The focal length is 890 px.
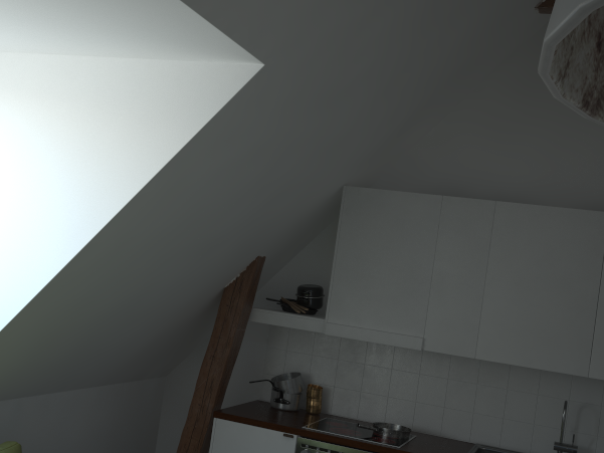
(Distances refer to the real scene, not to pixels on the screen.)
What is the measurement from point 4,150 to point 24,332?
82 cm

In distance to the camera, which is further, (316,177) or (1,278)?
(316,177)

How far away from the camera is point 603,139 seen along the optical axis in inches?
215

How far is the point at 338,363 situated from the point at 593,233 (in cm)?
180

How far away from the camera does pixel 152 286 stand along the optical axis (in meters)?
4.58

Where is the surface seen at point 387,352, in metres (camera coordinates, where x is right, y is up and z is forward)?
(0.54, -0.80, 5.73)

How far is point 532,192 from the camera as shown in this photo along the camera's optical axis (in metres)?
5.56

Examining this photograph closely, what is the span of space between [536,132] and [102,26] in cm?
322

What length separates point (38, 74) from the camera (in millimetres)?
3799

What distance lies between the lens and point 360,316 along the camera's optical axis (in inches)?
210

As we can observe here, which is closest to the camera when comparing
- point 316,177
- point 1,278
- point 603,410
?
point 1,278

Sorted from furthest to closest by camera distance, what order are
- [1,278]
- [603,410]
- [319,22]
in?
1. [603,410]
2. [1,278]
3. [319,22]

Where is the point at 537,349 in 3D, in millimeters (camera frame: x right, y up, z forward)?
(1294, -678, 5019)

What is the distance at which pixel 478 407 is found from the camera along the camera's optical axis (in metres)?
5.53

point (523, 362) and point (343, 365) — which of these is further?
point (343, 365)

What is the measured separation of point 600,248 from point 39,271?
301cm

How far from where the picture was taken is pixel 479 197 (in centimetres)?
565

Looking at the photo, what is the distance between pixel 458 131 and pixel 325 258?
3.88ft

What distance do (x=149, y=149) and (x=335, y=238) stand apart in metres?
2.48

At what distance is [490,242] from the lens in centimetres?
515

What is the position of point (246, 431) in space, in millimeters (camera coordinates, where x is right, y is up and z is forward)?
(-324, -1198, 5181)

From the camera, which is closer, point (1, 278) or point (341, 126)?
point (1, 278)

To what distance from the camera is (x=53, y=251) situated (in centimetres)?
370
